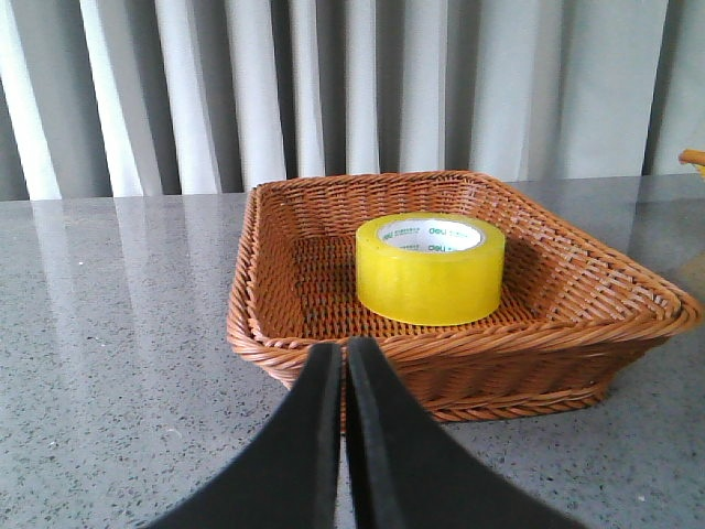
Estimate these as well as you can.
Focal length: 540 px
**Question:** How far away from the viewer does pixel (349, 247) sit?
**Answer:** 516 millimeters

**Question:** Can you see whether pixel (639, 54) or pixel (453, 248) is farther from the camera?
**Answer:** Pixel (639, 54)

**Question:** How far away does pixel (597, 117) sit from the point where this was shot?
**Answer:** 757 millimeters

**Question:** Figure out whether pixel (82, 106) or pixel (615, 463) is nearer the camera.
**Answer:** Pixel (615, 463)

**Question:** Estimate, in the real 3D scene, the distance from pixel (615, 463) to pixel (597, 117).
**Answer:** 603 millimeters

